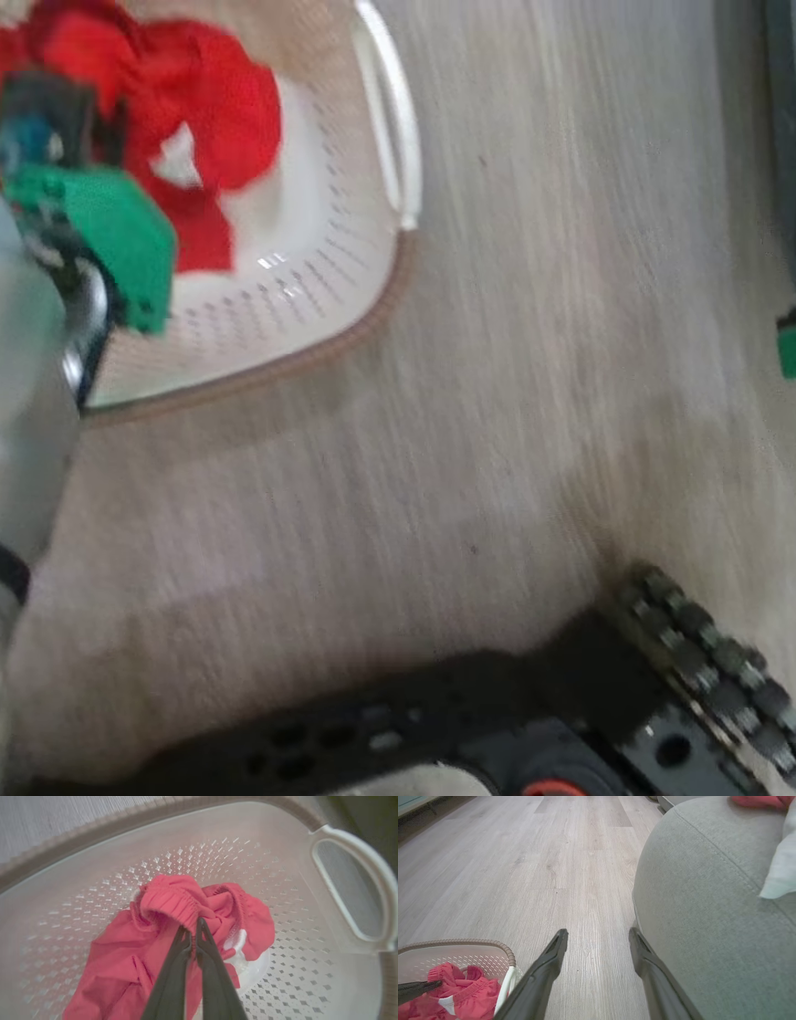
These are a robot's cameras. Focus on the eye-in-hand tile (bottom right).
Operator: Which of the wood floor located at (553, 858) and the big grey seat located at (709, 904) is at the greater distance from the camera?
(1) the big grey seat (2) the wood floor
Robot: 2
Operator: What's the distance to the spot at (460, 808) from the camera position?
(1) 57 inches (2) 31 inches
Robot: 1
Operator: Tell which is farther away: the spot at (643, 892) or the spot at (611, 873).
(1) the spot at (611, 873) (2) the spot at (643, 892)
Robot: 1
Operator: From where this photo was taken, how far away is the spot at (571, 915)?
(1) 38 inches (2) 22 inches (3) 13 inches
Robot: 2
